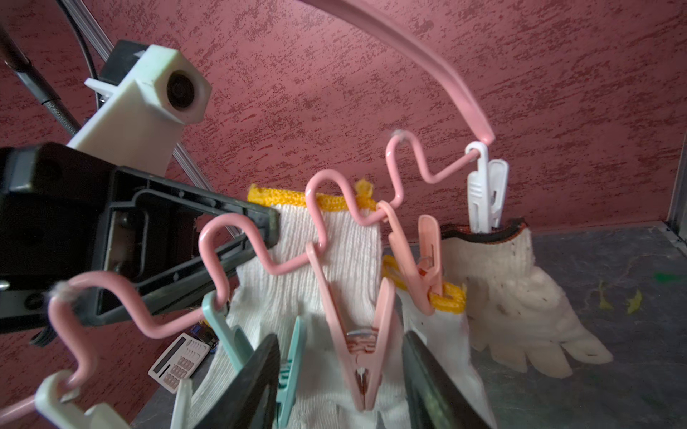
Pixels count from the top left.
Q1. What's the forward offset of the teal peg seen at column 223, row 326 from the fingertips along the tool axis? Report lengths in mm.
A1. approximately 5 mm

Q2. In tool terms, how much left/right and up/down until the tool tip points at the teal peg seen at column 223, row 326? Report lengths in mm.
A2. left by 48 mm; up by 4 mm

Q3. If you want to line up with the dark-cuffed glove seen at column 521, row 296, is it a left or a right move?
A3. right

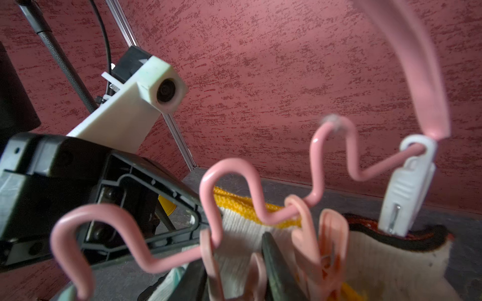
Q4. What's the forward offset of the yellow-cuffed glove seen at column 242, row 224 from the fingertips along the tool axis? Report lengths in mm.
A4. approximately 7 mm

Q5. In tool terms, how much left/right and up/down until the tool tip points at the yellow-cuffed glove seen at column 242, row 224? Report lengths in mm.
A5. right by 2 mm; up by 7 mm

Q6. If you want to line up with the pink clothespin seen at column 208, row 255, is it a left or a right move?
A6. left

